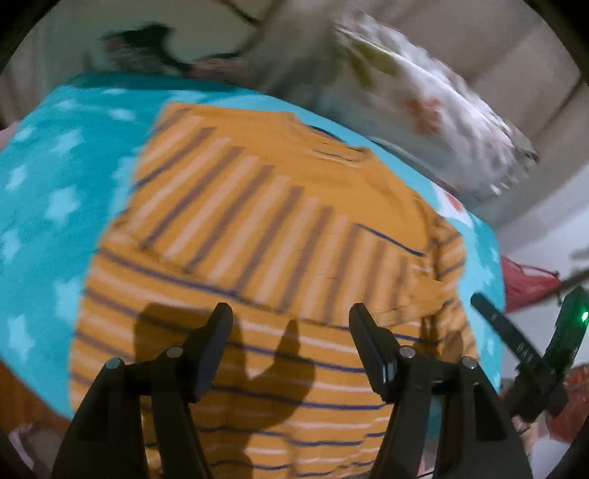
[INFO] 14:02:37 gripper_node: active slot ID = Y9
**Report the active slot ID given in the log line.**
Y9

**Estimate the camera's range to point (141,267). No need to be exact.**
roughly 6 in

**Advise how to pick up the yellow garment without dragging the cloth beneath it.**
Pinch only its top layer, then lift gently.

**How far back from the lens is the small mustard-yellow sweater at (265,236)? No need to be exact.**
roughly 8 in

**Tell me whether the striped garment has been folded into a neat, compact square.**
No, it's spread out.

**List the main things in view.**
Striped yellow garment, blue star-patterned fabric, floral-patterned fabric, black gripper fingers

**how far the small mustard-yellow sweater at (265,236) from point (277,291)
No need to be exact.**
roughly 2 in

